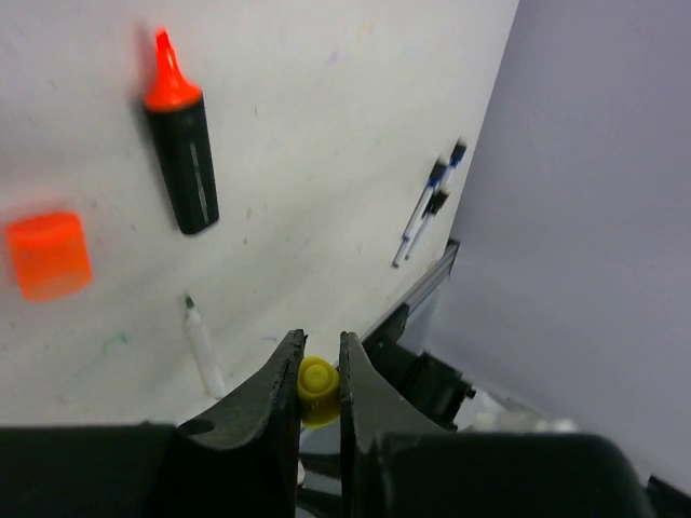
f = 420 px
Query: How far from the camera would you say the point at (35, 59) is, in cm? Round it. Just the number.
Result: 15
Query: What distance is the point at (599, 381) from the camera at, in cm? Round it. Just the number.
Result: 74
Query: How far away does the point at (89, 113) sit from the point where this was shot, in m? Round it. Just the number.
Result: 0.17
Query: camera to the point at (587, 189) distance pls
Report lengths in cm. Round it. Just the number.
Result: 62
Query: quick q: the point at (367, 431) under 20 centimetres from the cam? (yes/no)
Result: yes
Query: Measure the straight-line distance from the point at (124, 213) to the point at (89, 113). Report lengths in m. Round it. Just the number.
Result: 0.05
